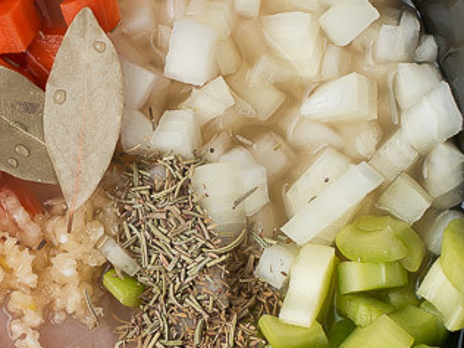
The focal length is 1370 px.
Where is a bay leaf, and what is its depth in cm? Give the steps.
Position in the image: (84, 109)
Endpoints: (69, 218), (87, 8)
Span in the image = √((87 - 69)² + (218 - 8)²) = 211 px
Actual span ≈ 5.0 cm
Depth = focal length · actual span / span in the image = 1370 · 5.0 / 211 = 32.5 cm
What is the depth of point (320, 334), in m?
0.323
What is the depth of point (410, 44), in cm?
33.6
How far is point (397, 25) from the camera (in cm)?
33.5
